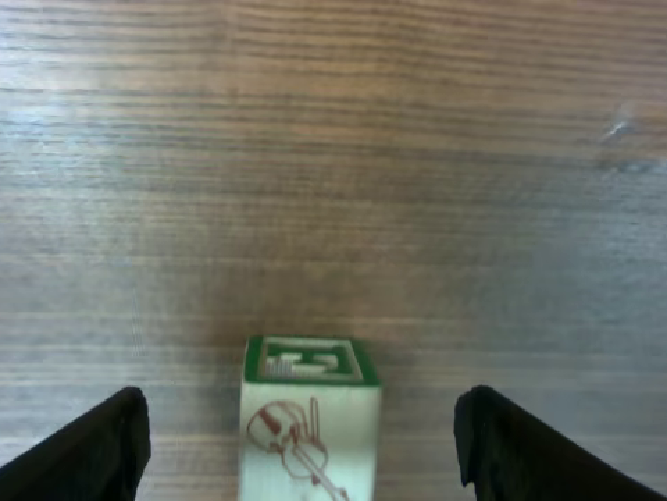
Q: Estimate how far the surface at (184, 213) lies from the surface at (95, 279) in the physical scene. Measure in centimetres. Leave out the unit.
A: 2.9
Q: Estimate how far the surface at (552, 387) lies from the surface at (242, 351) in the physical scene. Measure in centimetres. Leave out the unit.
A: 8.8
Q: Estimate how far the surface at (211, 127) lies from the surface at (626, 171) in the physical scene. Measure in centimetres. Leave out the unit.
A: 10.9
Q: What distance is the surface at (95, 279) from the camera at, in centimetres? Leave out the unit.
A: 11.2
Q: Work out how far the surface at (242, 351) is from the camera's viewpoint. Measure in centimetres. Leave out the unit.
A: 11.9
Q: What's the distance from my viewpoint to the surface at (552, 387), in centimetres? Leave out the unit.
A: 13.1
